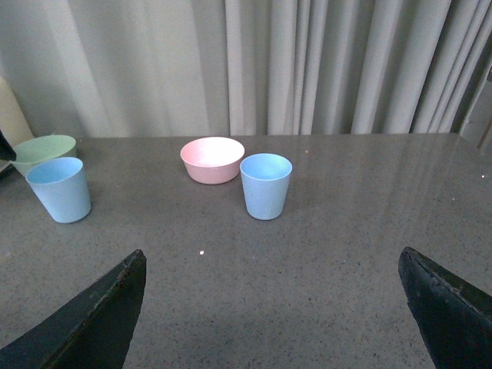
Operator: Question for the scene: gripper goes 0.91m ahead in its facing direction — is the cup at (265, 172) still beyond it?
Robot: No.
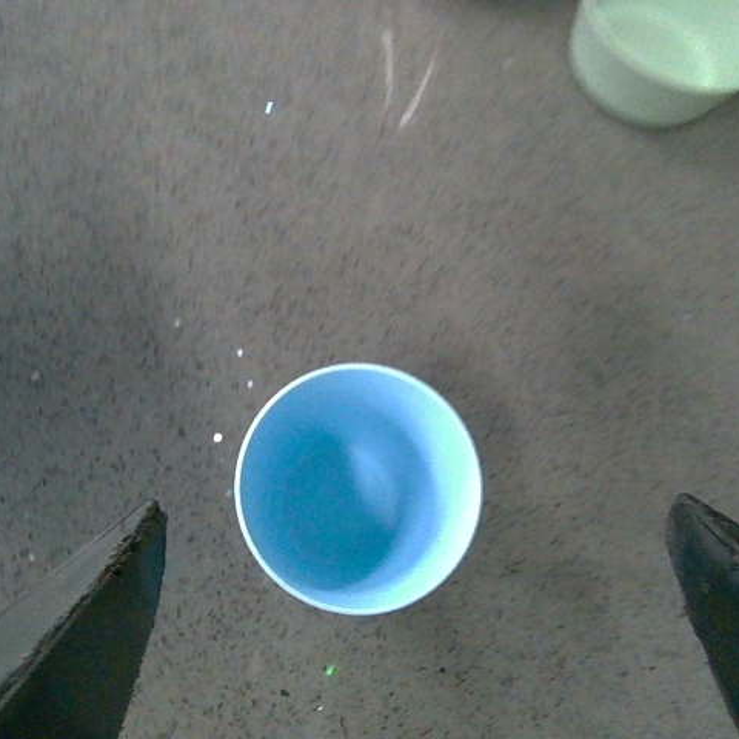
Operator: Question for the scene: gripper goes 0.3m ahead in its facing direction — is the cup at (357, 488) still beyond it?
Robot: No.
